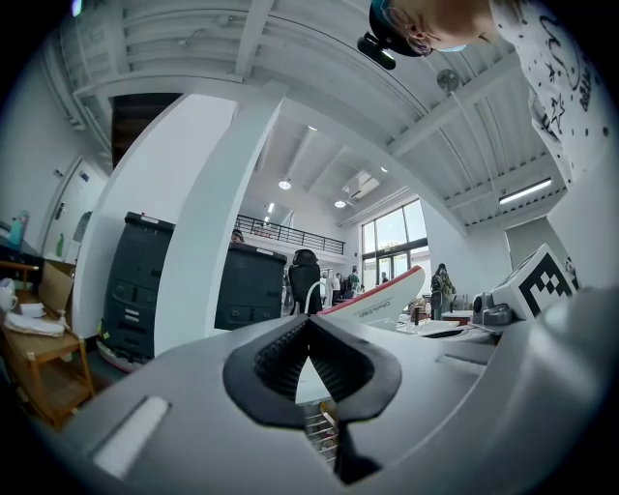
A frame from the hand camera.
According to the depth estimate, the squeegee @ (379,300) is 0.16 m from the camera.
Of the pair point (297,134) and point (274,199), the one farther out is point (274,199).
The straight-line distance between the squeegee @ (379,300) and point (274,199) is 7.03 m.
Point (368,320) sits 0.15 m from the camera.
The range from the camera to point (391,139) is 1.50 m.
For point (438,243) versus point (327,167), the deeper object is point (327,167).
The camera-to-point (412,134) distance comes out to 1.25 m.
